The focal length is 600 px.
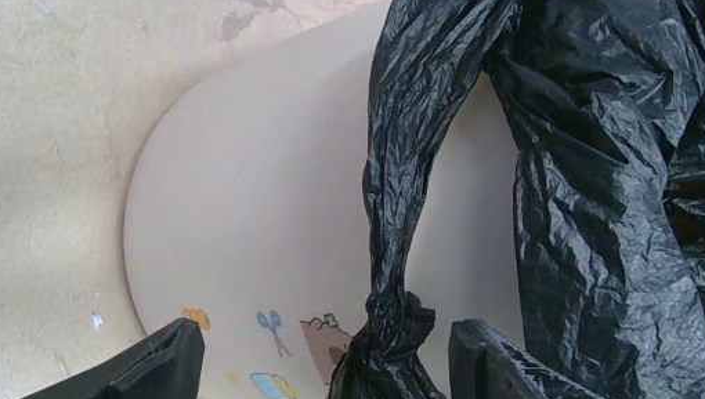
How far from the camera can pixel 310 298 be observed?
195mm

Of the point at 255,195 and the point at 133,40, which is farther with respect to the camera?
the point at 133,40

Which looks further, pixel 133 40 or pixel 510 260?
pixel 133 40

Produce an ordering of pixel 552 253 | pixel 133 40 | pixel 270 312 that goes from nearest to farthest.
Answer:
pixel 552 253 < pixel 270 312 < pixel 133 40

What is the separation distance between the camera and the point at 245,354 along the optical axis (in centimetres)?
23.4

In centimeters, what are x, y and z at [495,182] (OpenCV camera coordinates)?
(3.6, -0.4, 14.8)

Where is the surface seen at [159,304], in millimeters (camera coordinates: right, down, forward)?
(-90, 49, 277)

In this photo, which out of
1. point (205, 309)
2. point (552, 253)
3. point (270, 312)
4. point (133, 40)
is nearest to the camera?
point (552, 253)

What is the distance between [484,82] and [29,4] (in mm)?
230

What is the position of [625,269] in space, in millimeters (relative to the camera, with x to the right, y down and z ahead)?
(61, 16, 130)

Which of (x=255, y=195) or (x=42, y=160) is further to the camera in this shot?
(x=42, y=160)

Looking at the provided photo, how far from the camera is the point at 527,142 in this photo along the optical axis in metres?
0.140

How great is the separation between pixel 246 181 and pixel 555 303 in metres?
0.127

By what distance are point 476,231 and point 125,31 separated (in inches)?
9.52

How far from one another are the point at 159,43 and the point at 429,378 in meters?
0.254

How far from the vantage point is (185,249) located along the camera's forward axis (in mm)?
251

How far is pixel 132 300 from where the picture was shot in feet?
0.984

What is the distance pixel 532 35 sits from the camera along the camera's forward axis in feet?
0.479

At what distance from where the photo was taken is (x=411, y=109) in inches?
5.59

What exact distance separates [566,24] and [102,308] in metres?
0.247

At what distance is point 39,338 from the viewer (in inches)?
10.46

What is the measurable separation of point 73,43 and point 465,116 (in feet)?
0.729

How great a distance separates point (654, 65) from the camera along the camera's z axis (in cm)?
13.8
